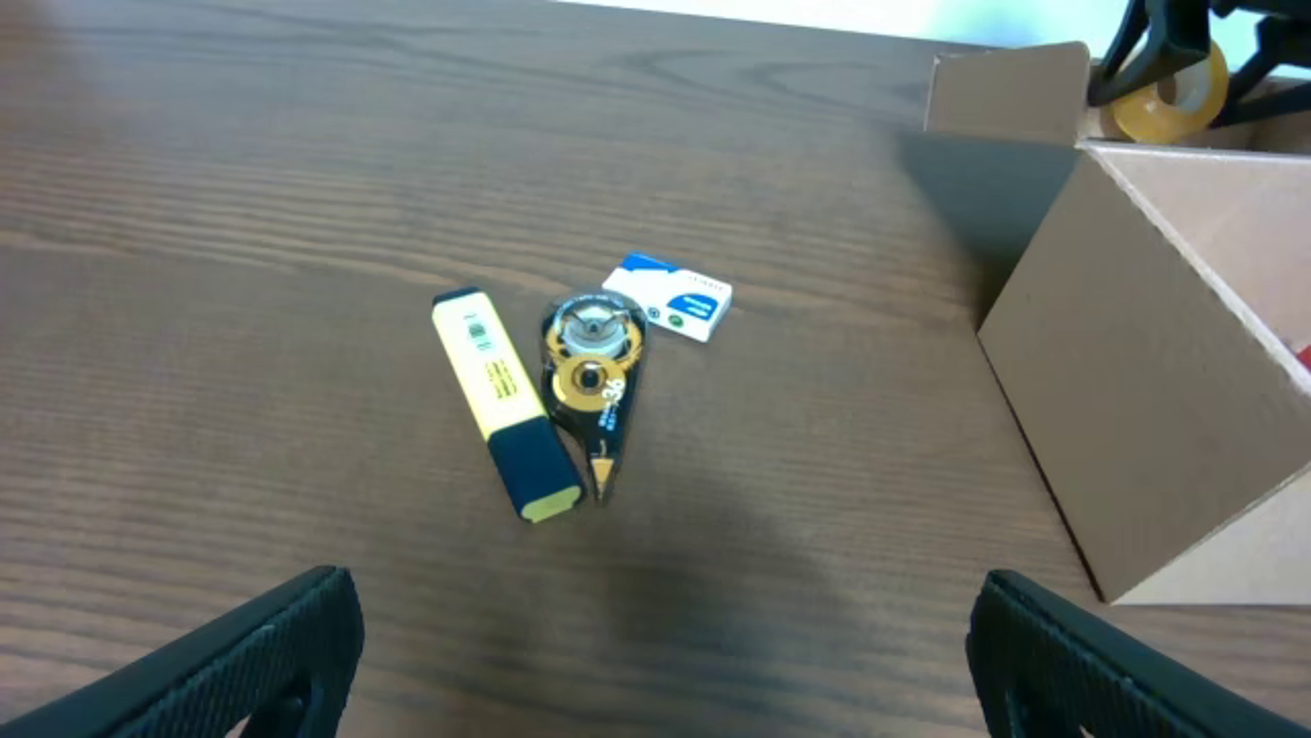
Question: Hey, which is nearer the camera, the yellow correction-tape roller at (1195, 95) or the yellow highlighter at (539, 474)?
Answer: the yellow highlighter

